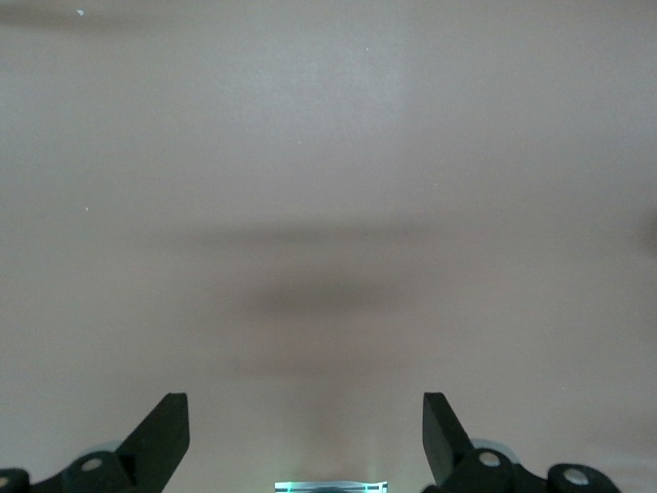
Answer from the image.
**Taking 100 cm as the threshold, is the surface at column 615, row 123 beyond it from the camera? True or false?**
false

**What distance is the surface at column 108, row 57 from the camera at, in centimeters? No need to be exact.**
50 cm

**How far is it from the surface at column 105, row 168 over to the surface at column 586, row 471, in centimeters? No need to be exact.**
60 cm

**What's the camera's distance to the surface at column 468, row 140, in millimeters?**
537 mm

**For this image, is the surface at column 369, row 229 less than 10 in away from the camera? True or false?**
false

